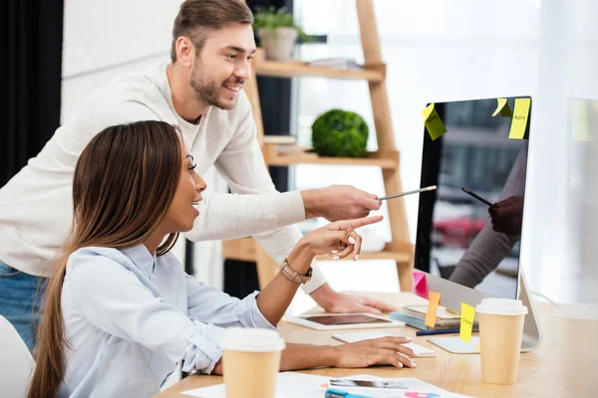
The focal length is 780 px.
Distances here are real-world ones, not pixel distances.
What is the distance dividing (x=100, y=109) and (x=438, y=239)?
856mm

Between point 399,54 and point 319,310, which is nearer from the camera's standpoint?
point 319,310

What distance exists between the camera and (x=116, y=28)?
312 centimetres

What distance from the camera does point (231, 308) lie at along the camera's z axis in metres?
1.56

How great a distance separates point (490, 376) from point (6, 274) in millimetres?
1238

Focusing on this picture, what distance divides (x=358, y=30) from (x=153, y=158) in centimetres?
255

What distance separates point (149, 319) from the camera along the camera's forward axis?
3.99ft

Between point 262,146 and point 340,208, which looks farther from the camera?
point 262,146

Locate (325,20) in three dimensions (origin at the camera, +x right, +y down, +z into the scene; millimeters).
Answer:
(129, -871, 3803)

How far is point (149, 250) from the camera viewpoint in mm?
1467

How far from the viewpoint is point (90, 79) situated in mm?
3076

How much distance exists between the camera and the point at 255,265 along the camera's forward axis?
3.79 meters

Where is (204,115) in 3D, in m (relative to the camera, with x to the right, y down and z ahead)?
(-0.25, -0.22, 2.11)

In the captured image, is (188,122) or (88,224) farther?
(188,122)

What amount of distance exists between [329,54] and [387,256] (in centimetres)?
109

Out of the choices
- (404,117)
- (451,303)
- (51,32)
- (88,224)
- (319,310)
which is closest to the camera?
(88,224)

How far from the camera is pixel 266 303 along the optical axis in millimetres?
1501

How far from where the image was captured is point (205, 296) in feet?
5.28

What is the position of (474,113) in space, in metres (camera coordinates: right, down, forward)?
(0.37, -0.18, 1.62)

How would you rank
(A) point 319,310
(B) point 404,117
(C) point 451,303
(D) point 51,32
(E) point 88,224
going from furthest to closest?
(B) point 404,117 → (D) point 51,32 → (A) point 319,310 → (C) point 451,303 → (E) point 88,224

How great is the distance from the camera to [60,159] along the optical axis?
198 cm

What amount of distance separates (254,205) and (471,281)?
1.82ft

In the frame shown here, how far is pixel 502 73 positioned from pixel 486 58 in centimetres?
10
